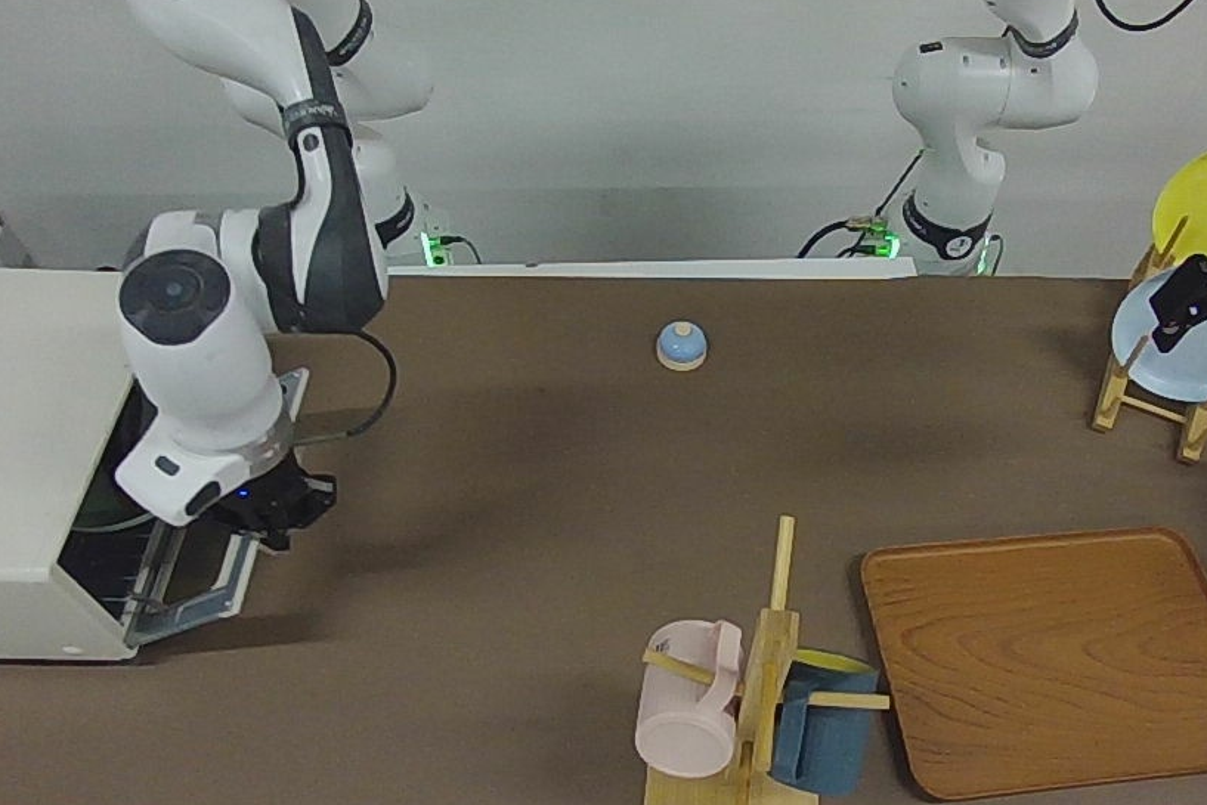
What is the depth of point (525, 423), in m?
1.099
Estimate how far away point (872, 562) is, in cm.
98.5
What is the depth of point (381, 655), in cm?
92.2
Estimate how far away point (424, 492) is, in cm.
103.6
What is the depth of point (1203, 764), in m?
0.866
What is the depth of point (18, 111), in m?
1.684
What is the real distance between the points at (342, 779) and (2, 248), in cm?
163.4
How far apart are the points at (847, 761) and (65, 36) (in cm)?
173.4
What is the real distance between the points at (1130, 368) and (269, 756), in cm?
104.9
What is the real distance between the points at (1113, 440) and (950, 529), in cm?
25.7
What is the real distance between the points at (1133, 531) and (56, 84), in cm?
188.1
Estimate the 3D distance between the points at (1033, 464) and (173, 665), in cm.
96.4
